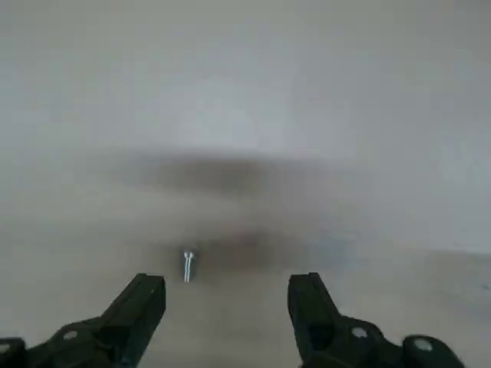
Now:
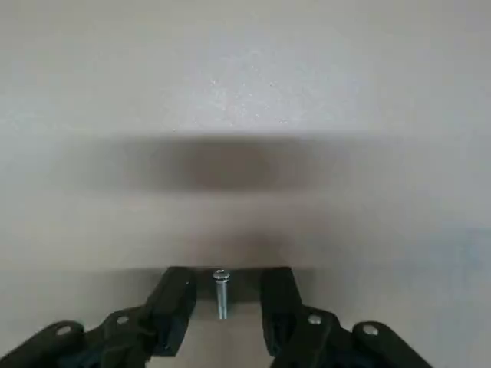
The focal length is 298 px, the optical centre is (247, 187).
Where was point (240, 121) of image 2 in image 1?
[211, 162]
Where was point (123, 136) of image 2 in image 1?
[140, 161]
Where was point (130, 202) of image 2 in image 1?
[139, 201]
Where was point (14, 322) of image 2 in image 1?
[52, 268]
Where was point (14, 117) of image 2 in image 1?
[76, 142]
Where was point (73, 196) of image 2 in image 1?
[104, 193]
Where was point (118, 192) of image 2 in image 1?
[132, 194]
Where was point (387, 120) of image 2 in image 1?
[296, 172]
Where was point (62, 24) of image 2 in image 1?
[114, 93]
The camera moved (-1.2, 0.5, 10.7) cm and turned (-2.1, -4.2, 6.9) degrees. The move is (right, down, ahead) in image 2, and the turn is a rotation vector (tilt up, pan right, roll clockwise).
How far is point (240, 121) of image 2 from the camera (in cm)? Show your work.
Match in image 1: (211, 162)
Lens distortion: small
Corrected for the turn = (211, 162) rotated by (2.1, 4.2, -6.9) degrees = (229, 154)
Parallax in y = 154 - 121 = 33 px
Pixels from centre = 154 - 187 = -33 px
Depth = (focal length * move down - pixels from centre * move ahead) / parallax = (298 * 0.5 - (-33) * 10.7) / 33 = (149 - (-353.1)) / 33 = 502.1 / 33 = 15.2 cm
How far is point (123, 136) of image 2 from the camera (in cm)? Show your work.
Match in image 1: (140, 161)
Lens distortion: small
Corrected for the turn = (140, 161) rotated by (2.1, 4.2, -6.9) degrees = (161, 162)
Parallax in x = 161 - 123 = 38 px
Pixels from centre = 161 - 247 = -86 px
Depth = (focal length * move right - pixels from centre * move ahead) / parallax = (298 * (-1.2) - (-86) * 10.7) / 38 = (-357.6 - (-920.2)) / 38 = 562.6 / 38 = 14.8 cm
